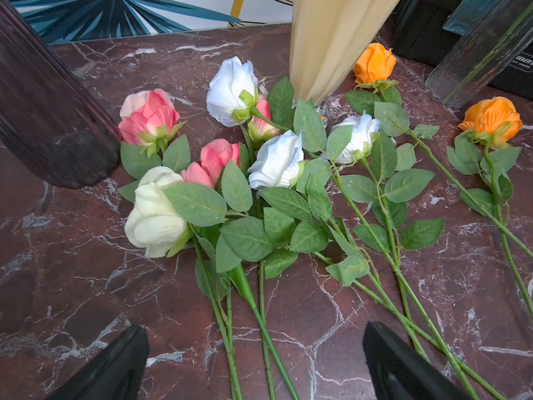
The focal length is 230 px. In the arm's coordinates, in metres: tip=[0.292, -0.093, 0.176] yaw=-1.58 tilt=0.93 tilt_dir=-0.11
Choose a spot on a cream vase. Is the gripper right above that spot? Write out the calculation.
Cream vase: at (328, 51)
Spot straight below the gripper: (235, 326)
Gap right in the image ≈ 0.081 m
Gap up in the image ≈ 0.240 m
Image right, in the arm's axes = (cos(yaw), sin(yaw)) = (cos(-1.58), sin(-1.58)) = (-0.009, -1.000)
Image up, in the arm's axes = (-sin(yaw), cos(yaw)) = (1.000, -0.009)
Move = gap right × image right + gap up × image up = 0.081 × (-0.009, -1.000) + 0.240 × (1.000, -0.009) = (0.239, -0.083) m
New position = tip + move = (0.292, -0.093) + (0.239, -0.083) = (0.531, -0.176) m
Length of the move = √(0.239² + (-0.083)²) = 0.253 m
Lined up (within 0.02 m)? 0.253 ≥ 0.02, so no
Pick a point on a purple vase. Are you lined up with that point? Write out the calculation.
Purple vase: at (17, 98)
Spot straight below the gripper: (235, 326)
Gap right in the image ≈ -0.188 m
Gap up in the image ≈ 0.158 m
Image right, in the arm's axes = (cos(yaw), sin(yaw)) = (cos(-1.58), sin(-1.58)) = (-0.009, -1.000)
Image up, in the arm's axes = (-sin(yaw), cos(yaw)) = (1.000, -0.009)
Move = gap right × image right + gap up × image up = -0.188 × (-0.009, -1.000) + 0.158 × (1.000, -0.009) = (0.160, 0.187) m
New position = tip + move = (0.292, -0.093) + (0.160, 0.187) = (0.452, 0.094) m
Length of the move = √(0.160² + 0.187²) = 0.246 m
Lined up (within 0.02 m)? 0.246 ≥ 0.02, so no
